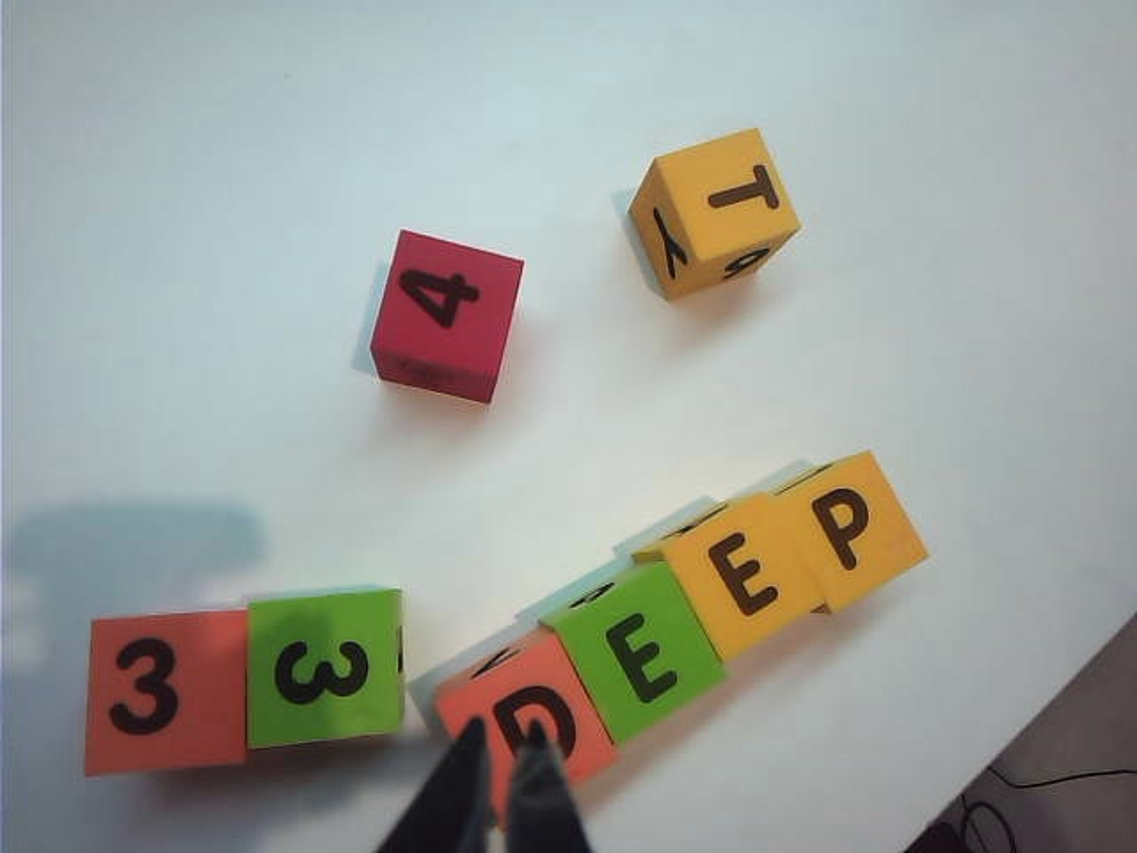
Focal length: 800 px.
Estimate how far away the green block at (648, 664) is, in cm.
29.4
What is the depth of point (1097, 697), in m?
1.189
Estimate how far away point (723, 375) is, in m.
0.387
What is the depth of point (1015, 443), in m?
0.407
